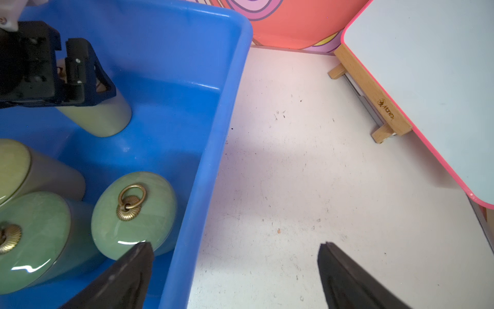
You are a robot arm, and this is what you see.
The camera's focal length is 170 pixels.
the blue basket at <211, 149> lateral side relative to the gripper: left
lateral correction for the pale yellow-green tea canister at <99, 117>: left
fingertip advance needed to reach the pale yellow-green tea canister at <99, 117>: 7.5 inches
the pink-edged whiteboard at <428, 80> forward separation from the fingertips along the tool axis: 8.6 inches
